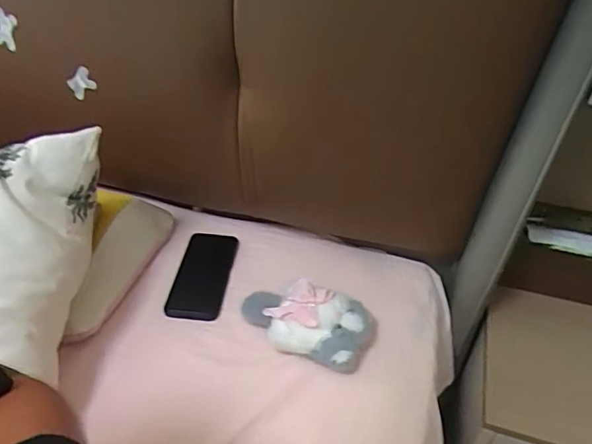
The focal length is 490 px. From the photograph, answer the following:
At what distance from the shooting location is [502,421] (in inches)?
25.44

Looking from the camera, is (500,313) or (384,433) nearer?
(384,433)

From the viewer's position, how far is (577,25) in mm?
537

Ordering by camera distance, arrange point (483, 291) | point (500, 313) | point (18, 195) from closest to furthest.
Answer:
point (18, 195), point (483, 291), point (500, 313)

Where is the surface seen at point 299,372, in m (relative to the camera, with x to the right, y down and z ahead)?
(0.005, 0.195, 0.629)

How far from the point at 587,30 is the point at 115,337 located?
0.681 m

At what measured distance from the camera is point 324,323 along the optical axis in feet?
2.056

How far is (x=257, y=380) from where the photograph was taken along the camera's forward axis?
0.622 m

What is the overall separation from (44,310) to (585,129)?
0.794 meters

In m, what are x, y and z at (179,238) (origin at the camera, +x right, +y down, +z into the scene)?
(-0.190, 0.026, 0.794)

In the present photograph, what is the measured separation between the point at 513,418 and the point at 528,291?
9.53 inches

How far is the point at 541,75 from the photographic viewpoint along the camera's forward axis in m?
0.593

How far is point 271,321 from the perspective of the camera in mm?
647

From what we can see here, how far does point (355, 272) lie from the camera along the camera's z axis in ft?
2.419

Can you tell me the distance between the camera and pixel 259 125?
57.7cm

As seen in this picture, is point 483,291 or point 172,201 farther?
point 172,201

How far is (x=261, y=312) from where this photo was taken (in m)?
0.668

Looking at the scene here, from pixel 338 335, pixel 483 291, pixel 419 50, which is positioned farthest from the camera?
pixel 483 291

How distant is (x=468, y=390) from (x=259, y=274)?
1.182 ft

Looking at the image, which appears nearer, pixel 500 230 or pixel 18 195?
pixel 18 195

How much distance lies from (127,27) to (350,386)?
1.597 feet

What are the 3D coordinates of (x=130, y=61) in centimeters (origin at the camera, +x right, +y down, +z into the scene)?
(-19.0, -18.3, 55.9)

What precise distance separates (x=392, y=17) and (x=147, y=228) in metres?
0.561
